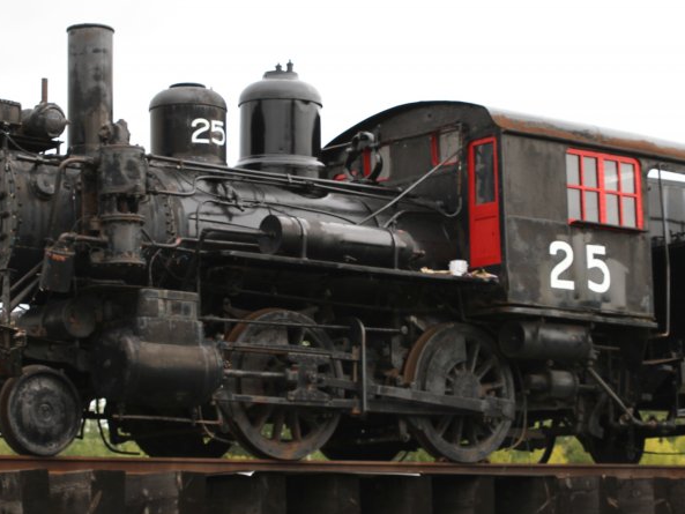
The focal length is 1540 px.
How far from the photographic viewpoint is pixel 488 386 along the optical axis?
14.8 meters

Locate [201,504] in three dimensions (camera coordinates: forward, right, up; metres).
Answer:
(10.85, -0.99, -1.74)

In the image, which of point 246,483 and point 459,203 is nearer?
point 246,483

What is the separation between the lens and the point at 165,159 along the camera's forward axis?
540 inches

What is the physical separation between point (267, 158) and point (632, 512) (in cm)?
511

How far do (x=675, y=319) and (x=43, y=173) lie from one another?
709cm

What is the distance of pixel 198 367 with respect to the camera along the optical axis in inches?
484

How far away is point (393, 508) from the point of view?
1203 cm

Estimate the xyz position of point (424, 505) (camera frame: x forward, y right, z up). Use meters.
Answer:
(12.10, 0.64, -1.95)

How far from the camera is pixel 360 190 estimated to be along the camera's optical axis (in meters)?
15.3

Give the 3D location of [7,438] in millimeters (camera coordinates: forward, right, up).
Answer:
(11913, -2582, -1397)

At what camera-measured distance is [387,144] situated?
16.3m

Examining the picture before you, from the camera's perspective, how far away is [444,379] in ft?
46.9

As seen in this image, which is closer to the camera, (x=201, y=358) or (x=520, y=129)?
(x=201, y=358)

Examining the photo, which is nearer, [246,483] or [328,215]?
[246,483]

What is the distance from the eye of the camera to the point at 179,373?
40.1 ft

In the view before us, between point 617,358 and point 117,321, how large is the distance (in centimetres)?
599

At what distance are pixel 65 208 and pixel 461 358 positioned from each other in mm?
4007

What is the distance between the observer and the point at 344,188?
15.2 metres

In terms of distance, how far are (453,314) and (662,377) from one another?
2.83m

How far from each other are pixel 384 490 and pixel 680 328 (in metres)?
5.36
